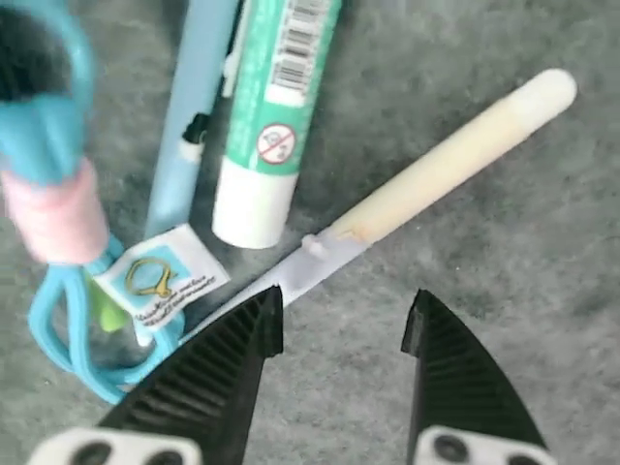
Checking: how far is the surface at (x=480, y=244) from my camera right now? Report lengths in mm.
133 mm.
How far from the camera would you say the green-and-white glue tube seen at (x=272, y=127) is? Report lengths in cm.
Its depth is about 10.4 cm.
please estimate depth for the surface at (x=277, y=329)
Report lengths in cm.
11.9 cm.
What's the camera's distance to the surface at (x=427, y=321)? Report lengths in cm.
Its depth is about 11.3 cm.
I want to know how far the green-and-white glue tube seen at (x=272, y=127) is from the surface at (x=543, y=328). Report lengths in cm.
roughly 11.0 cm
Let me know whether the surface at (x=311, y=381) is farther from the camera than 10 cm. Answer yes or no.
Yes
